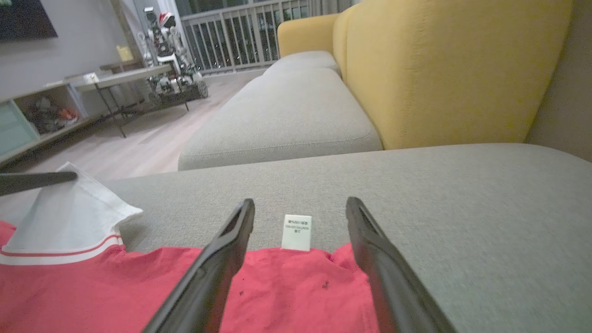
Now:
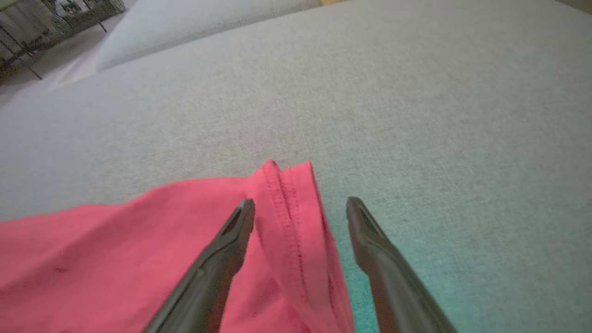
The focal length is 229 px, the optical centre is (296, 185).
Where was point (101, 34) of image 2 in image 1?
[183, 111]
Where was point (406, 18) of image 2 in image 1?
[480, 194]
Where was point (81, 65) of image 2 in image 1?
[160, 134]
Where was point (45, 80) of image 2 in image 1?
[127, 139]
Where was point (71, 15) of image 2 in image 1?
[165, 93]
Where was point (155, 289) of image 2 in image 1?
out of view
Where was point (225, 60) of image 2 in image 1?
[304, 204]
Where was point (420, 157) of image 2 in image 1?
out of view
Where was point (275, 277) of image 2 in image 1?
out of view
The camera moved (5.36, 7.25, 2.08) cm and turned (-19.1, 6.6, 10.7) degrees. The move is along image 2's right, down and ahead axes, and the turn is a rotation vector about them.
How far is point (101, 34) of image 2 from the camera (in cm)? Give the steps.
Same point in image 1: (183, 111)
Lens distortion: too large to triangulate
Depth by eye ≈ 191.3 cm
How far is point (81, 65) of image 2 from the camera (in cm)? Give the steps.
Same point in image 1: (160, 134)
Lens distortion: too large to triangulate
Depth by eye ≈ 153.7 cm
